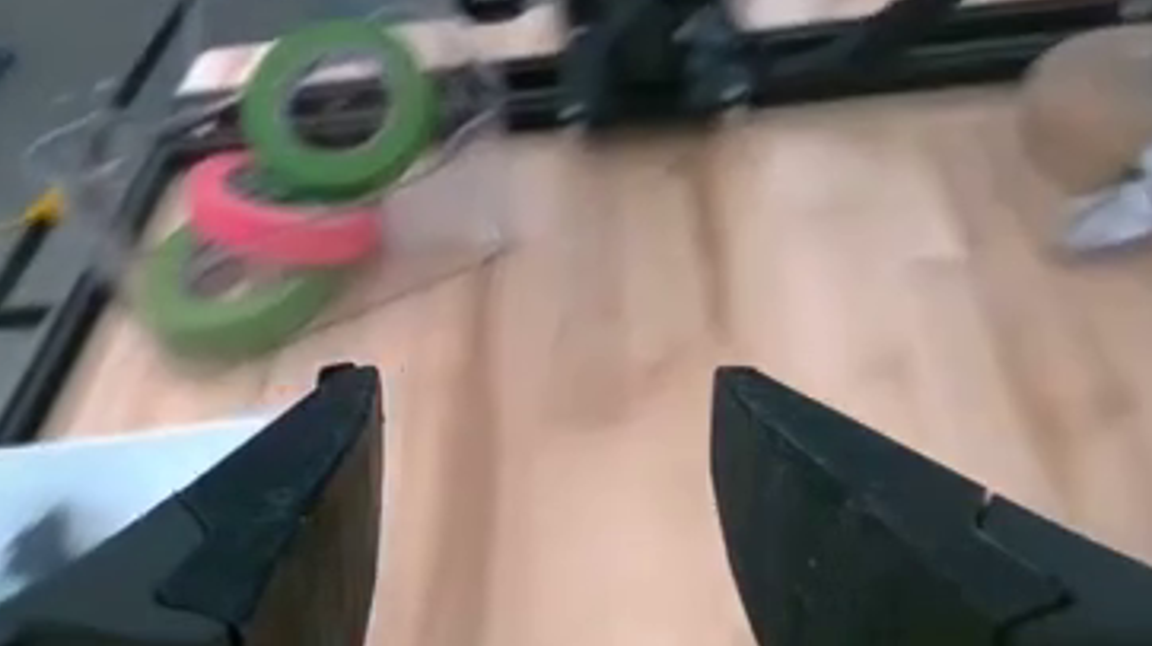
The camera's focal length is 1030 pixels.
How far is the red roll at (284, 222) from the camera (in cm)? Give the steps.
True size ≈ 11.6 cm
Opposite edges: (190, 183), (366, 256)
Apparent size = √((366 − 190)² + (256 − 183)²) = 191 px
Distance = focal length × true size ÷ apparent size = 1030 × 11.6 ÷ 191 = 62.6 cm
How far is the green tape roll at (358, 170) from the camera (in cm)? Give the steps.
True size ≈ 12.6 cm
Opposite edges: (240, 111), (434, 111)
Apparent size = 434 − 240 = 194 px
Distance = focal length × true size ÷ apparent size = 1030 × 12.6 ÷ 194 = 66.9 cm
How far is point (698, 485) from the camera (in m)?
0.486
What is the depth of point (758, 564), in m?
0.093
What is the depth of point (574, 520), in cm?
48.6
